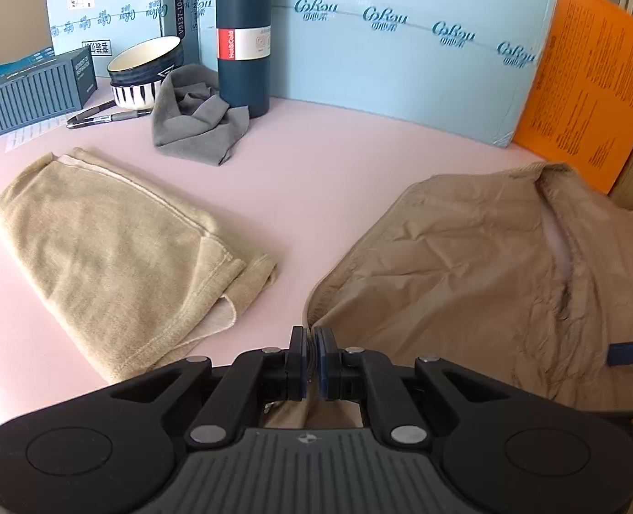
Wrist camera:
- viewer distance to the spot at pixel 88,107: 16.9in
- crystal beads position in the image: no crystal beads visible
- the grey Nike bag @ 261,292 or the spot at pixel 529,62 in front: not in view
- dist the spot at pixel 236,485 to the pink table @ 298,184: 11.4in
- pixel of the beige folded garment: 115,252
